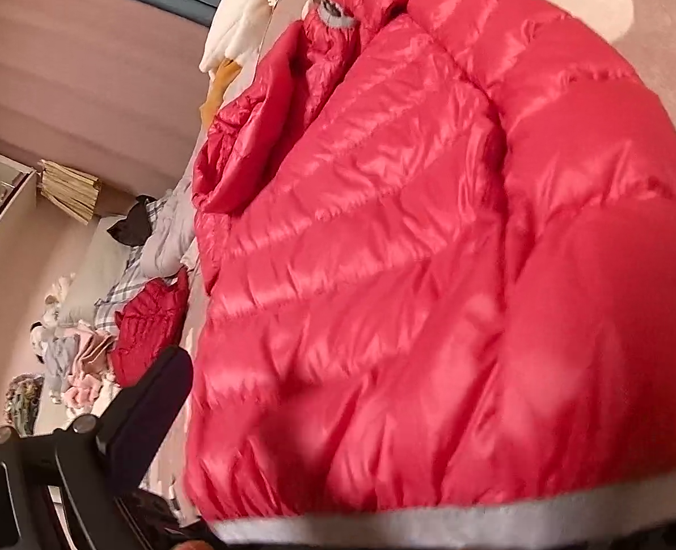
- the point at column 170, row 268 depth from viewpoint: 106.7 cm
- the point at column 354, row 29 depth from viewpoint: 22.2 cm
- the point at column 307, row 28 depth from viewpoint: 25.3 cm
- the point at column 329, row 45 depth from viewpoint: 23.4 cm
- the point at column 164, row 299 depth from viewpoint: 76.3 cm
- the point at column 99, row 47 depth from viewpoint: 106.3 cm
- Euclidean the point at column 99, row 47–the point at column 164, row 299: 132.8 cm
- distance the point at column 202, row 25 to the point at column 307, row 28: 131.8 cm
